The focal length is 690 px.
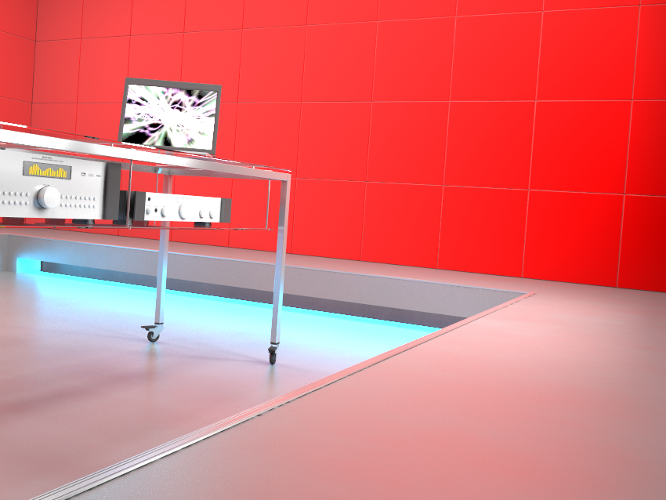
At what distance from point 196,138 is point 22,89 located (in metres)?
3.80

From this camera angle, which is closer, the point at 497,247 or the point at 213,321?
the point at 213,321

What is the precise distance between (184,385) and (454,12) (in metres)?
2.91

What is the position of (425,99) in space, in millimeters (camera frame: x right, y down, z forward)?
(554, -908, 4159)

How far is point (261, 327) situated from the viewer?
10.5ft

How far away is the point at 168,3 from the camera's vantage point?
16.4ft

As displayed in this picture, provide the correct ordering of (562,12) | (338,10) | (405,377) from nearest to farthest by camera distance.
(405,377) → (562,12) → (338,10)

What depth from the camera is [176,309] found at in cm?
355

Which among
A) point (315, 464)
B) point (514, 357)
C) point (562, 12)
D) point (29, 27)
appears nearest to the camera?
point (315, 464)

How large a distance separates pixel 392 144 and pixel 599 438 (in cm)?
335

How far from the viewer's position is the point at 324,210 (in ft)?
14.7

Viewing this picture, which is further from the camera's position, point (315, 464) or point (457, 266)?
point (457, 266)

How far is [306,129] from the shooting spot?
14.8 ft

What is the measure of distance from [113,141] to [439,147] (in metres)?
2.74

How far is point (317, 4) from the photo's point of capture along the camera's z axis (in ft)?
14.6

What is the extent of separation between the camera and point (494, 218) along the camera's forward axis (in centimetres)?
399

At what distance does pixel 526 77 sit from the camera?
153 inches

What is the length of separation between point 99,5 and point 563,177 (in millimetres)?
3705

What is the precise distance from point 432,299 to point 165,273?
1.30 m

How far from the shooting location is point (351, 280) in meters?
3.52

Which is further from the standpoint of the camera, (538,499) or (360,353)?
(360,353)

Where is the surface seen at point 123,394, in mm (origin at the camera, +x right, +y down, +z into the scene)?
(-590, 407, 1970)

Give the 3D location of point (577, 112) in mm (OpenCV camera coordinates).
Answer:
(1336, -753, 3783)
